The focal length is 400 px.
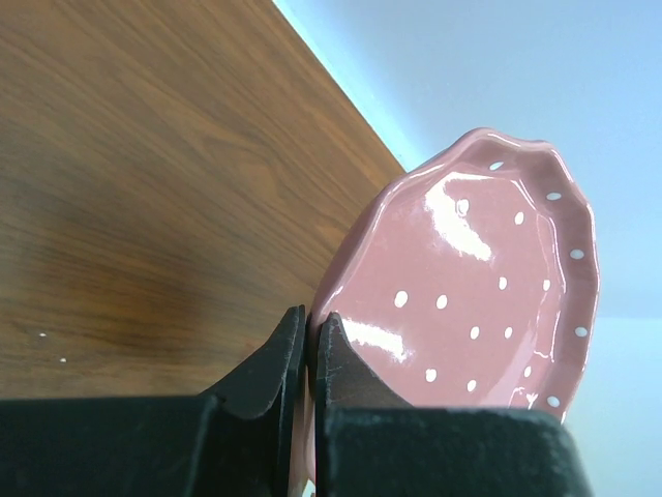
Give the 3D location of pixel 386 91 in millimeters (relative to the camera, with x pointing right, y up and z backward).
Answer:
(57, 189, -475)

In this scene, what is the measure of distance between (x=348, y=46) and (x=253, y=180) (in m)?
0.208

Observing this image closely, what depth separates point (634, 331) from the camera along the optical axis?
0.933m

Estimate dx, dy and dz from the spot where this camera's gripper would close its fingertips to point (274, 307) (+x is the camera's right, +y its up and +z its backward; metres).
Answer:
(-0.044, -0.021, -0.185)

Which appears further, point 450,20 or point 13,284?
point 450,20

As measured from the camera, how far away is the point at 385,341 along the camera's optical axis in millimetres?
167

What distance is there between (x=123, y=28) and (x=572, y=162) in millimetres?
512

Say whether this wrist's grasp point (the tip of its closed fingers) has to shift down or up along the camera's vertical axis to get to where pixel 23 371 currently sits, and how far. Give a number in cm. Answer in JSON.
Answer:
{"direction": "down", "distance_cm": 3.4}

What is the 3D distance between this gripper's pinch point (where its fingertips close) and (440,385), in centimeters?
8.2

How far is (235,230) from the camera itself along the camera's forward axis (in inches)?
12.09

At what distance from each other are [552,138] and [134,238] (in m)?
0.474

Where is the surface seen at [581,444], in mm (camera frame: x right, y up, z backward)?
(548, -432, -894)

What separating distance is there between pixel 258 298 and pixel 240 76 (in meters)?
0.179

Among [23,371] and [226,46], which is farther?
[226,46]

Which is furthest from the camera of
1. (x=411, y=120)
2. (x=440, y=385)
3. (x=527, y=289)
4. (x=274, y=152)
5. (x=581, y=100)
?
(x=411, y=120)

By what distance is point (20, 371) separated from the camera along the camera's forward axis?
0.194 metres

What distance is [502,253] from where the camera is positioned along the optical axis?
201 mm

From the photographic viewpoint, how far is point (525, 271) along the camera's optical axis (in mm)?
214

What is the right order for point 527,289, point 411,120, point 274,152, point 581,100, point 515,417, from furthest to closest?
1. point 411,120
2. point 581,100
3. point 274,152
4. point 527,289
5. point 515,417

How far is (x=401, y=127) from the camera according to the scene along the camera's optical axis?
52.3 cm

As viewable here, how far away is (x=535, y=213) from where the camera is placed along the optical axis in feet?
0.691

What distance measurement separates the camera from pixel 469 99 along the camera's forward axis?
460 millimetres

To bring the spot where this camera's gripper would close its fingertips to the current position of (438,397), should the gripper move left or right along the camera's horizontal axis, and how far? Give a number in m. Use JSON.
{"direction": "right", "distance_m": 0.056}

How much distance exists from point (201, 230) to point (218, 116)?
8.9 centimetres

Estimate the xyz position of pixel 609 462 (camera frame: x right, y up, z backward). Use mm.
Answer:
(583, -451, -854)

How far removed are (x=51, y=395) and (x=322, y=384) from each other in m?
0.194

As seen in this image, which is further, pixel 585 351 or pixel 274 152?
pixel 274 152
